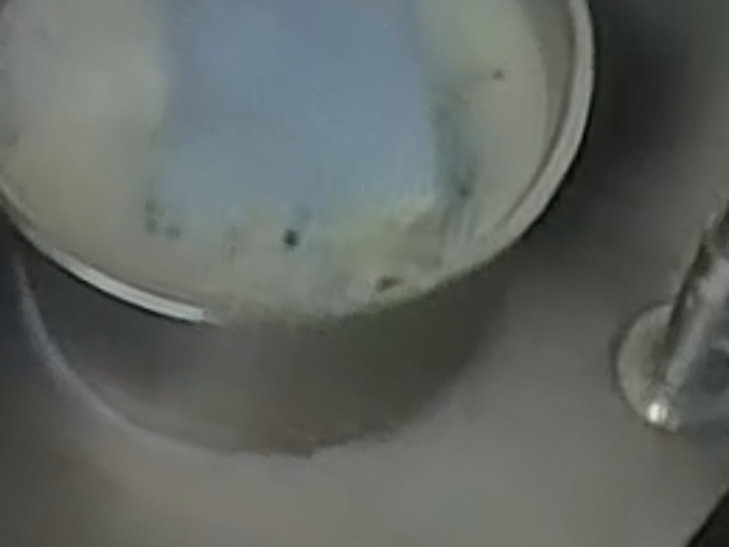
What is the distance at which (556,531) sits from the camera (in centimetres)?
48.3

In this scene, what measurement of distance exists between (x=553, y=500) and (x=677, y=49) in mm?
148

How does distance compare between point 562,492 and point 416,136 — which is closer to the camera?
point 416,136

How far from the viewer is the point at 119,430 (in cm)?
48.0

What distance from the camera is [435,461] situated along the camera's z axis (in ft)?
1.605

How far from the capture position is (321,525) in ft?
1.554

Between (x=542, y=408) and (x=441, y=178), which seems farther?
(x=542, y=408)

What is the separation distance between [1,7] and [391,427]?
0.570 feet

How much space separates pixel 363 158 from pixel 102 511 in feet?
0.446

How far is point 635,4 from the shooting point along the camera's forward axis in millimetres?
488

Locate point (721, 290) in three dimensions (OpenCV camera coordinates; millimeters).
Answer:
(104, 5, 455)

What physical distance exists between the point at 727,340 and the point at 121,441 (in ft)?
0.610

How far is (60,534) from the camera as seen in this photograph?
47.1cm

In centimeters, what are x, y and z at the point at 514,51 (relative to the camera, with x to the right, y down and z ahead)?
(4.5, -6.7, 47.1)

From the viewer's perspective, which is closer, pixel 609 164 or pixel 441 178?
pixel 441 178

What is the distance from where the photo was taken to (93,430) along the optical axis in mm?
479

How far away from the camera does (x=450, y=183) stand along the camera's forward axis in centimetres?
44.1

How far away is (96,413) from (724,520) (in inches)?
7.77

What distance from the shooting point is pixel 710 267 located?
45.1 cm

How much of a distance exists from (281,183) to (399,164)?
1.33 inches

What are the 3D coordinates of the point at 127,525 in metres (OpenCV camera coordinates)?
(-0.072, 0.076, 0.473)
